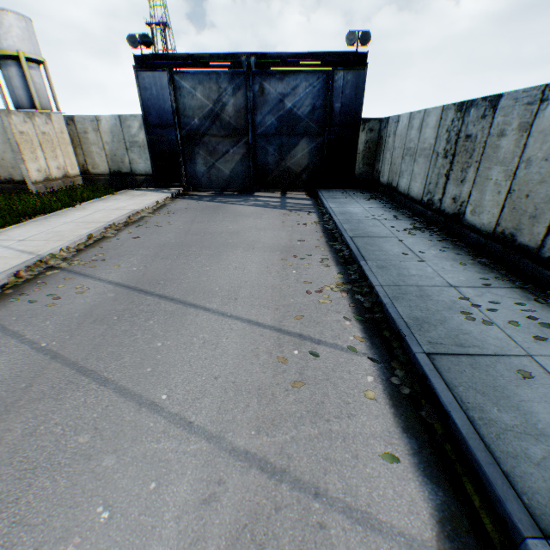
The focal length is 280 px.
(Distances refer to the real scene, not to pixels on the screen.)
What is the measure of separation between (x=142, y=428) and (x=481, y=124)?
360 inches

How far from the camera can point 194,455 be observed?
2.67 meters

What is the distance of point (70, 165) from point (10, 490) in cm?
1697

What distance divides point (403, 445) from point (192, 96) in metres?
16.2

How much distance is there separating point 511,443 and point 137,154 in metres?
17.7

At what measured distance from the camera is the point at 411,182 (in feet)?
34.0

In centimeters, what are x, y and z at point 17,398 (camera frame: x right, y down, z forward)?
(-305, 146, 325)

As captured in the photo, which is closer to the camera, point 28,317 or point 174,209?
point 28,317

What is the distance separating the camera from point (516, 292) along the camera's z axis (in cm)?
507

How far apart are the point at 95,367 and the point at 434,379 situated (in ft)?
14.1

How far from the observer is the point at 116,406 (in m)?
3.16

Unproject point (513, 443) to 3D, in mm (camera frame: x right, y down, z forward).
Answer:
(2229, 1570, 2570)

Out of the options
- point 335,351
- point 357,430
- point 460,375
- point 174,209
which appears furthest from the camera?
point 174,209

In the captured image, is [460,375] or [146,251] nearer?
[460,375]

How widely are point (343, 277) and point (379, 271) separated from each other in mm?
755

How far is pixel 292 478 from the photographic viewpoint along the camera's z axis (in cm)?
249

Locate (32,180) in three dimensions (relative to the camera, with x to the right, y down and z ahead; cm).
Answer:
(-1105, -432, 1252)

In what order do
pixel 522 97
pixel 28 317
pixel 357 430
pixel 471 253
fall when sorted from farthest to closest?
pixel 471 253, pixel 522 97, pixel 28 317, pixel 357 430

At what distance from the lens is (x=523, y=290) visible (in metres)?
5.15

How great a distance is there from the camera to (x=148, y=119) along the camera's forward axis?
14.2 m

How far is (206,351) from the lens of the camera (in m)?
3.96

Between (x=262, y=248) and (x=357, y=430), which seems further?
(x=262, y=248)

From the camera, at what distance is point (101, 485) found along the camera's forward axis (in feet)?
8.00
